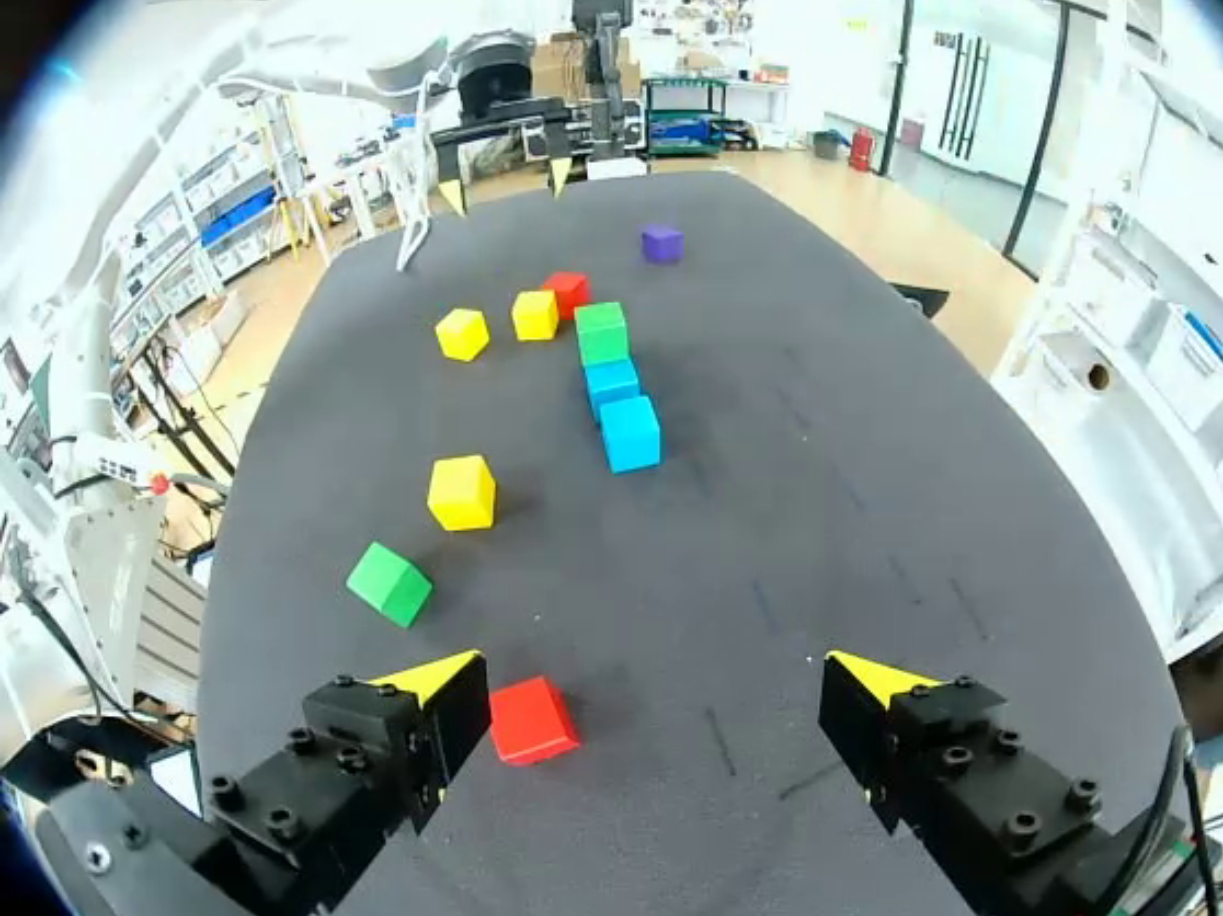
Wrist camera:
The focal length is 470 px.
Query: How wide is the blue cube located at (630, 426), so I know how far to open the claw in cm? No need to be exact. Spell it out.
Result: Three centimetres
Query: Depth reading at the blue cube located at (630, 426) in cm? No need to be exact. Spell it out.
Result: Twenty-six centimetres
